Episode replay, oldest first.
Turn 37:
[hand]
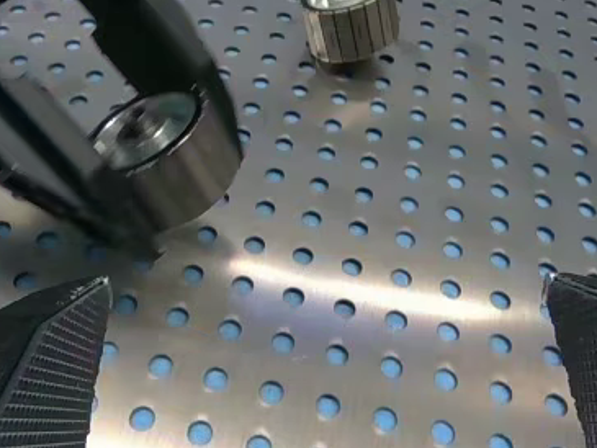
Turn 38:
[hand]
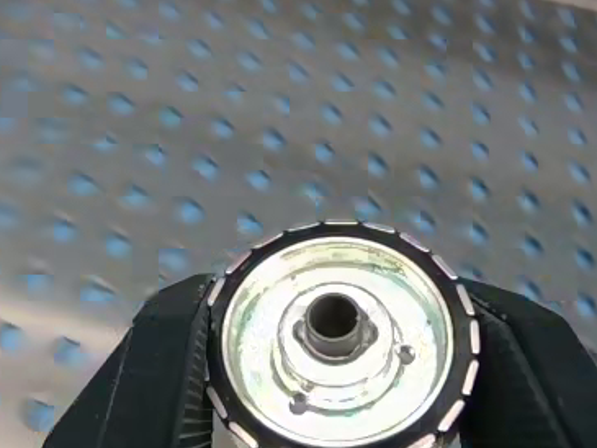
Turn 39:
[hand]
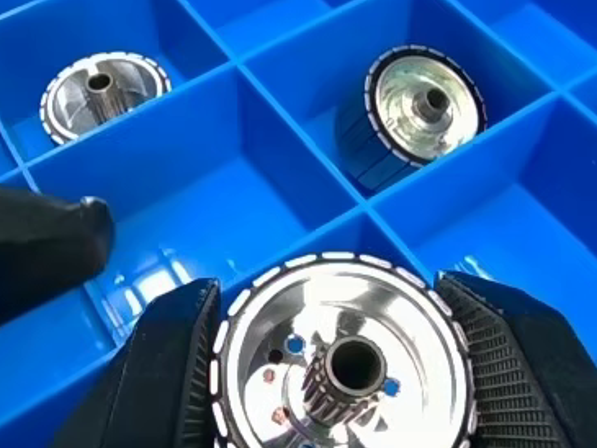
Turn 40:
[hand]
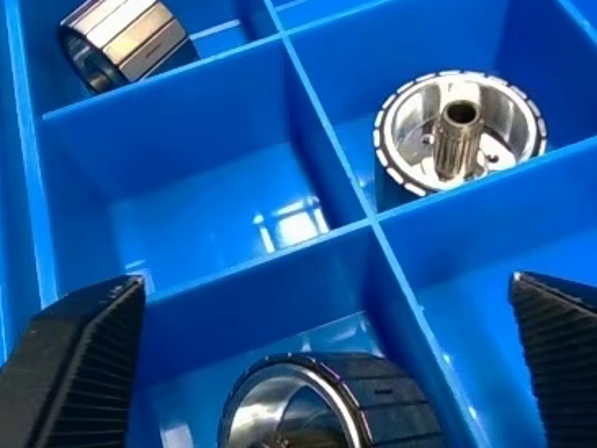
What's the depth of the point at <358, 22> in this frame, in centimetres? 14.5
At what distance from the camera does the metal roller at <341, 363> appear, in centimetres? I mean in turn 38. 8.3
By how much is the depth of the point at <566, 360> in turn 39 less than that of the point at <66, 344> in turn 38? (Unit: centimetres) 7.8
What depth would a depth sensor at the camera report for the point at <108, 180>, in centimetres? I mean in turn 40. 15.6
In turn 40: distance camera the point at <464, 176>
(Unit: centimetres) 14.3
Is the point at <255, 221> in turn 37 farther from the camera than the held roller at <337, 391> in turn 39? yes
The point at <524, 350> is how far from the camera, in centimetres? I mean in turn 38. 7.5
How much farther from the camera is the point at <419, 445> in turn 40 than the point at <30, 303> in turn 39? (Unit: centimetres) 4.6
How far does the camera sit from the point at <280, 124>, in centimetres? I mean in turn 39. 15.6
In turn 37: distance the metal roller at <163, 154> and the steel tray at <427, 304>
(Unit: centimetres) 9.2
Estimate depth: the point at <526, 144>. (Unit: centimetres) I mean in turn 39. 16.8
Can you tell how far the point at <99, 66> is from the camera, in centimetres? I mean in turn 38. 20.2
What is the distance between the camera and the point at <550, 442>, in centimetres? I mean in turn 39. 6.6
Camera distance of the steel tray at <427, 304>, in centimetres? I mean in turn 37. 20.0
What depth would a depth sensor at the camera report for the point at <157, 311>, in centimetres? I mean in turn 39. 8.8
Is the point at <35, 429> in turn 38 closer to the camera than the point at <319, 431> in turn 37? yes
